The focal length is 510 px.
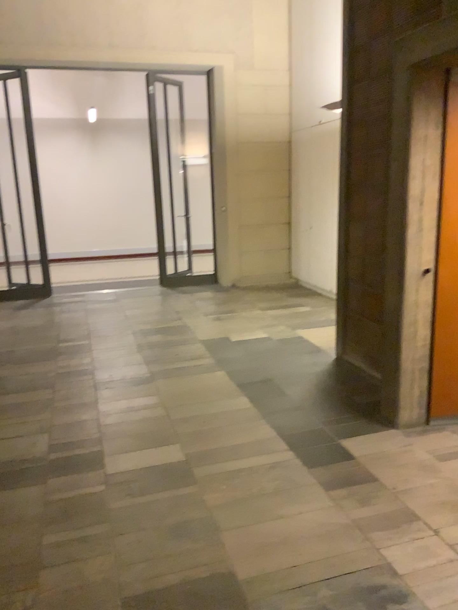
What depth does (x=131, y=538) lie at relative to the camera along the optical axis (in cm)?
221

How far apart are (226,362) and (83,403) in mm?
1279

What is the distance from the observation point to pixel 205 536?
2.21 meters

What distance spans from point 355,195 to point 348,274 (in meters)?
0.63

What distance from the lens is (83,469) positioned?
278cm

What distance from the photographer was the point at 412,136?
9.21ft

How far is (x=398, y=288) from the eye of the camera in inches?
117

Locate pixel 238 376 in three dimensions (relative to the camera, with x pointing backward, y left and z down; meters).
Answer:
(-4.06, -0.08, 0.63)

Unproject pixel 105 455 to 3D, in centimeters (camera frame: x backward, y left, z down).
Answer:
(-292, 71, 91)

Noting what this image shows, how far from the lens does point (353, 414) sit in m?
3.36

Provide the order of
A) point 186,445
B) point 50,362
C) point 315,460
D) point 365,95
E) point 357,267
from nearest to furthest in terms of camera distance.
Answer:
1. point 315,460
2. point 186,445
3. point 365,95
4. point 357,267
5. point 50,362

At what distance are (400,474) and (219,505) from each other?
3.18 feet

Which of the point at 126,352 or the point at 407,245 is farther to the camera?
the point at 126,352

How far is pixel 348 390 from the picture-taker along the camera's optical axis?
3.73 meters

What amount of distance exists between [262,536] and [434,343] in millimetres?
1646

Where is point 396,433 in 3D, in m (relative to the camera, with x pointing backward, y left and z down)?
(-3.08, -1.02, 0.82)

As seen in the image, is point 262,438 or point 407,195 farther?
point 262,438

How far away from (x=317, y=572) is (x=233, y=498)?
1.93ft

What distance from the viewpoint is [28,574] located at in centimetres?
203

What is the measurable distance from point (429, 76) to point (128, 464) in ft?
8.87

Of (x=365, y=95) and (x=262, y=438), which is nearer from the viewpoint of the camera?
(x=262, y=438)

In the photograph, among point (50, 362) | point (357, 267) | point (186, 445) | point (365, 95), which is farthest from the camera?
point (50, 362)

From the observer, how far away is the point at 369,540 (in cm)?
215
